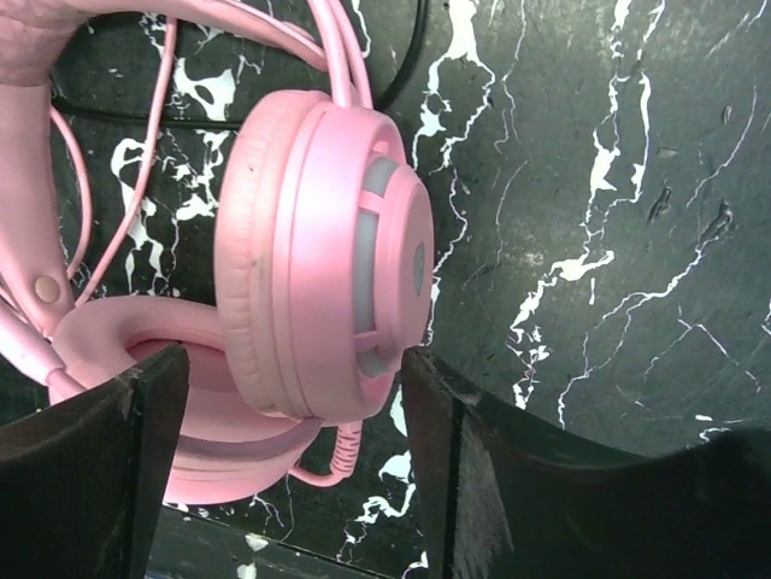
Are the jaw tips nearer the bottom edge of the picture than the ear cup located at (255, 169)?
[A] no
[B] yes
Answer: B
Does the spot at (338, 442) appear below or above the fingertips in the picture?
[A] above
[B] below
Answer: B
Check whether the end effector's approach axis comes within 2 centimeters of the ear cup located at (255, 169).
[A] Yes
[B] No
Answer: B
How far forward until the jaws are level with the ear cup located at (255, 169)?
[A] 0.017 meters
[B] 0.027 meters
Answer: B
